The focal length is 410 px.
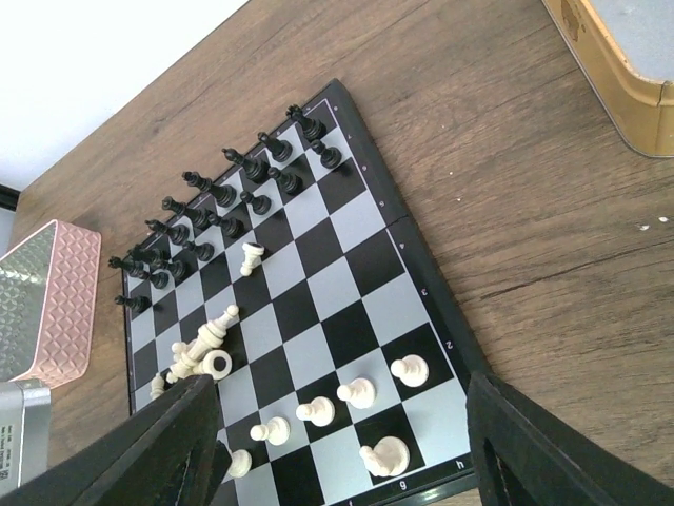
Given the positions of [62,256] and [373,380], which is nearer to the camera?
[373,380]

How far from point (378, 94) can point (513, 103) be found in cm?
10.3

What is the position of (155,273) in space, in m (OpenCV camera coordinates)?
(-0.165, 0.019, 0.375)

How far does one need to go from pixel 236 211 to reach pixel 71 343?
0.788ft

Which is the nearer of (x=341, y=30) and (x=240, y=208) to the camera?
(x=240, y=208)

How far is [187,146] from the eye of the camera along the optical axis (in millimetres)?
441

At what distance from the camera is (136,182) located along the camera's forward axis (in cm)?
48.2

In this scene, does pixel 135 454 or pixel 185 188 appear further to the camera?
pixel 185 188

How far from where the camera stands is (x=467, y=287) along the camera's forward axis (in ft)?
0.76

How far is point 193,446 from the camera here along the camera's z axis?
3.36 inches

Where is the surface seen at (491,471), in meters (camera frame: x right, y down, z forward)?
(0.032, 0.045, 0.084)

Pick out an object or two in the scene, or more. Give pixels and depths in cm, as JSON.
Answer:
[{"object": "cream knight", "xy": [384, 456], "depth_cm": 19.4}]

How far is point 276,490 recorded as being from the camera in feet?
0.79

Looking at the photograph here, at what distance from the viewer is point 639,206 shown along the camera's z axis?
0.644 ft

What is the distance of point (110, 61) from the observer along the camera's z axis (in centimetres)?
54.2

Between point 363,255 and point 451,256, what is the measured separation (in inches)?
2.06

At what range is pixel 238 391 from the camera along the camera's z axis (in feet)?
0.92

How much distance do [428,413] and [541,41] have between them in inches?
9.03
